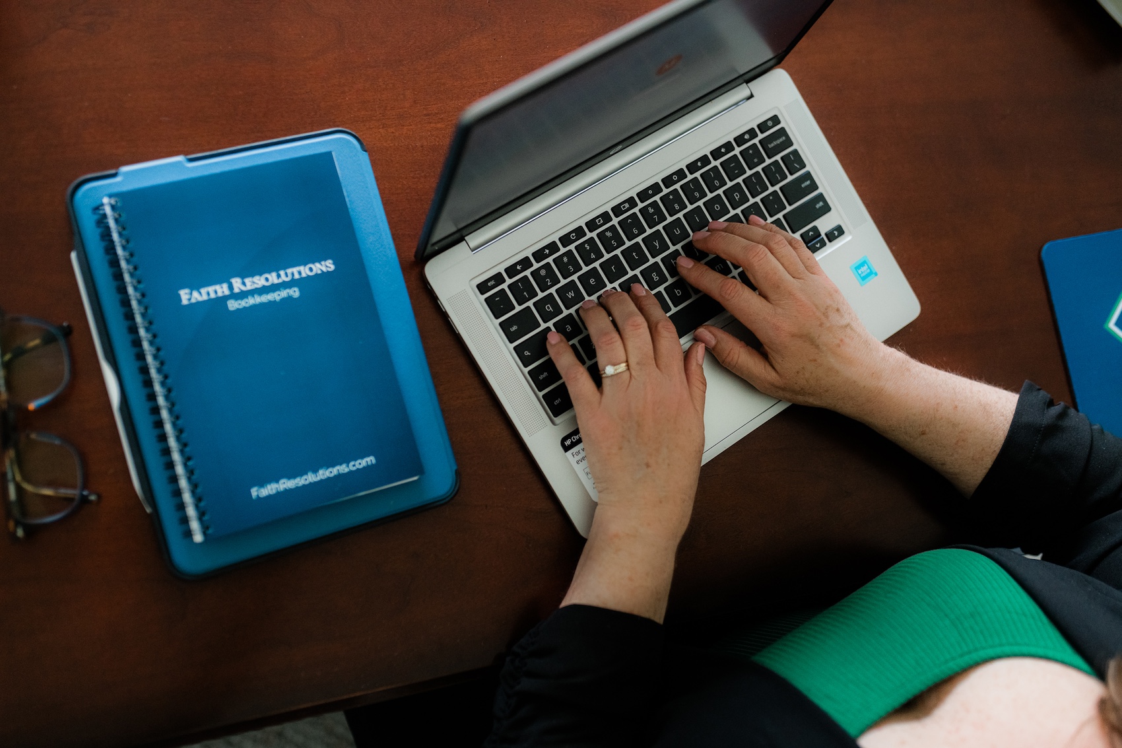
1. Whats the length of the laptop keyboard
(A) 0.083 meters (B) 0.257 meters (C) 0.146 meters
B
2. Give the true size of the spiral binding along its longest axis.
(A) 0.340 meters (B) 0.511 meters (C) 0.226 meters
C
3. What's the minimum gripper opening that fits around the spiral binding, in metres?
0.014 meters
4. Find the true width of the blue tablet case near <257, 346>.
(A) 0.130 meters (B) 0.204 meters (C) 0.052 meters (D) 0.082 meters
B
